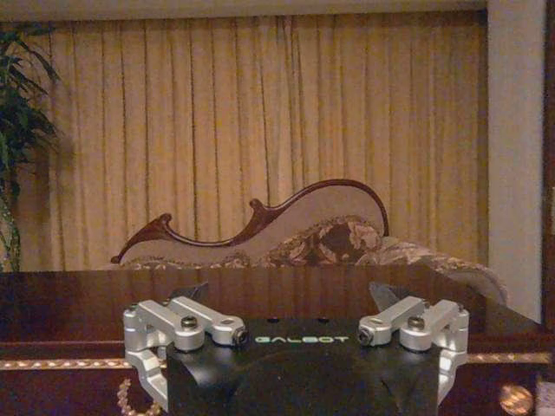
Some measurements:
What is the distance between the camera and the glossy table at pixel (86, 303)? Report lengths in centimeters.
Answer: 64 centimetres
Estimate the distance from the camera to pixel (57, 338). Report lengths in centimeters.
Answer: 49 centimetres
what is distance of pixel (169, 59) to the camera
Report lengths in centimeters.
Answer: 254 centimetres
